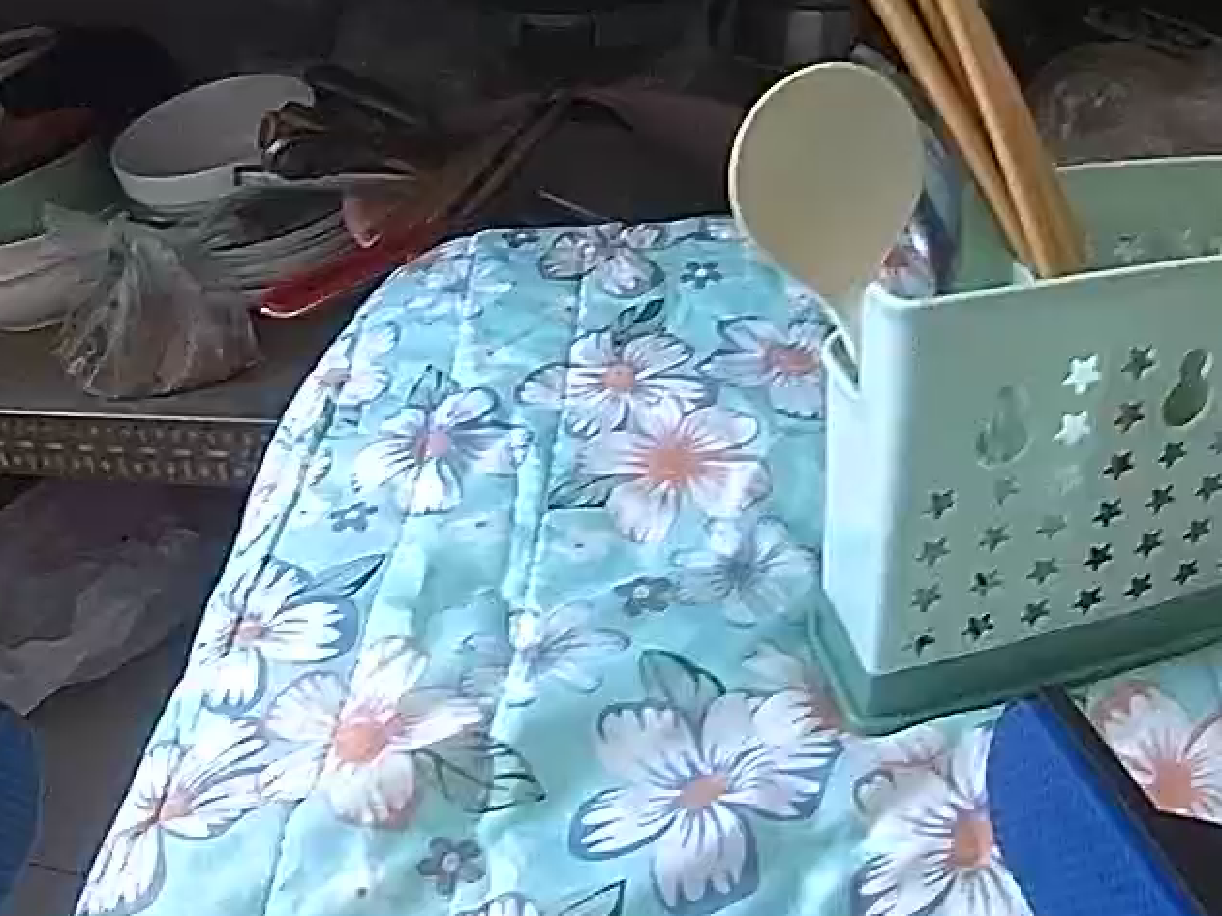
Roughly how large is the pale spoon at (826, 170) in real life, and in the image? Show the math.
True size ~ 6.3 cm
Opposite edges: (784, 273), (870, 68)
Size in the image = sqrt((870 - 784)**2 + (273 - 68)**2) = 222 px
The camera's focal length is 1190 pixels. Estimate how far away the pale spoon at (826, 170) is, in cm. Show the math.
Distance = focal length * true size / size in the image = 1190 * 6.3 / 222 = 33.8 cm
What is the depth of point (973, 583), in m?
0.314
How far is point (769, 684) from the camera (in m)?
0.349
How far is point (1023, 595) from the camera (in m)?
0.320
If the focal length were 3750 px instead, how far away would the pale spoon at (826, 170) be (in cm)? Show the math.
Distance = focal length * true size / size in the image = 3750 * 6.3 / 222 = 106.4 cm
